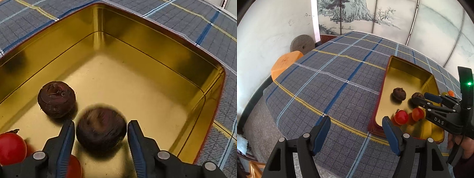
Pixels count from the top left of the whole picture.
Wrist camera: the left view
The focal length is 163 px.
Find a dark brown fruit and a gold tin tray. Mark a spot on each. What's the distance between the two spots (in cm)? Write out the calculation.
Dark brown fruit: at (56, 99), depth ≈ 14.0 cm
Gold tin tray: at (155, 50), depth ≈ 18.3 cm
Difference across the image ≈ 11.7 cm
Depth difference = 18.3 − 14.0 = 4.3 cm
Distance = √(difference across the image² + depth difference²) = √(11.7² + 4.3²) = 12.5 cm
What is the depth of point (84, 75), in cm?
18.4
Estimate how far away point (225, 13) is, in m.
0.302
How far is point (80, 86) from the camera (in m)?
0.175
